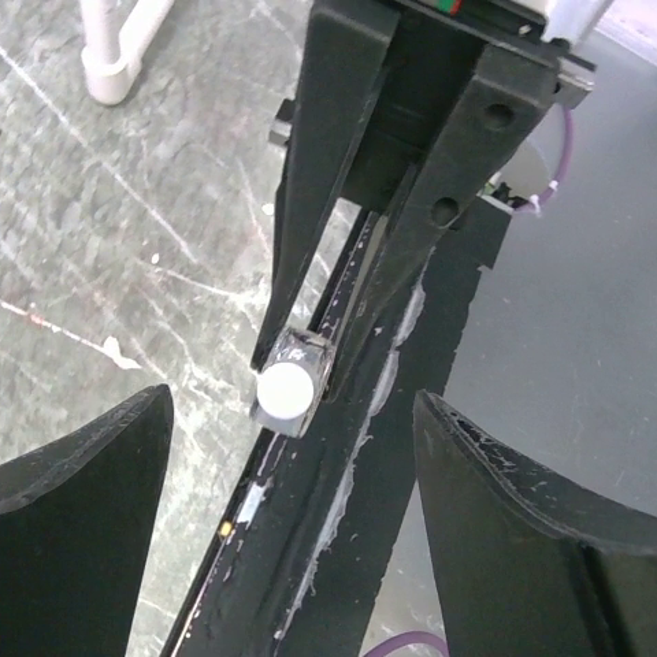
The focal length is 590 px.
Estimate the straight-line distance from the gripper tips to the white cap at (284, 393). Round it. About 0.01 m straight-line.
